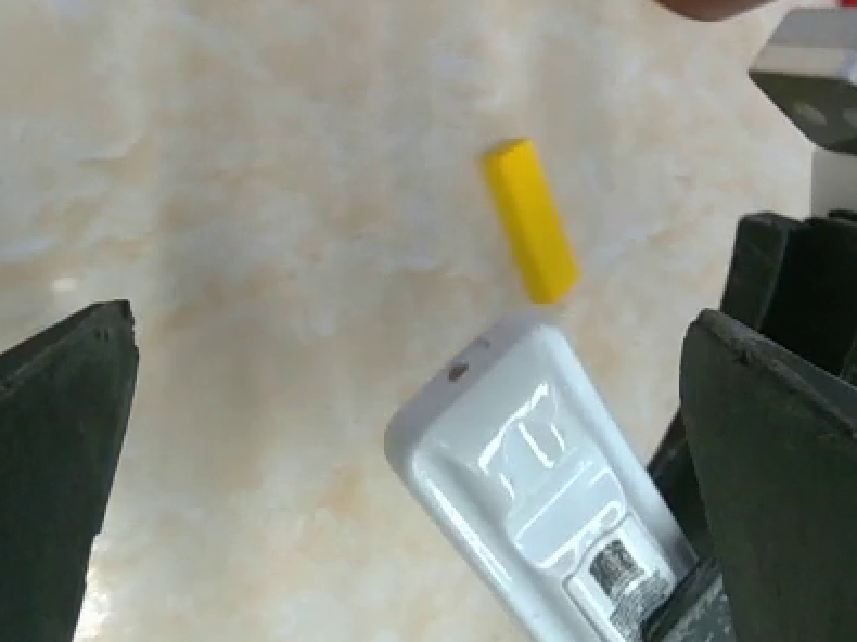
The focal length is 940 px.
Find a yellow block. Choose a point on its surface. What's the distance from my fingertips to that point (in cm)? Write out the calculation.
Where the fingertips would meet: pixel (399, 335), depth ≈ 14.9 cm
Yellow block: pixel (515, 174), depth ≈ 43.0 cm
Ahead = object depth - fingertip depth = 43.0 - 14.9 = 28.1 cm
Right of the fingertips ≈ 5.3 cm
Down from the fingertips ≈ -3.7 cm
Straight-line distance = √(ahead² + right² + down²) = √(28.1² + 5.3² + (-3.7)²) = 28.8 cm
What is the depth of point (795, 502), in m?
0.104
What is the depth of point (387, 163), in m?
0.394
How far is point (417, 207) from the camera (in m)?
0.404
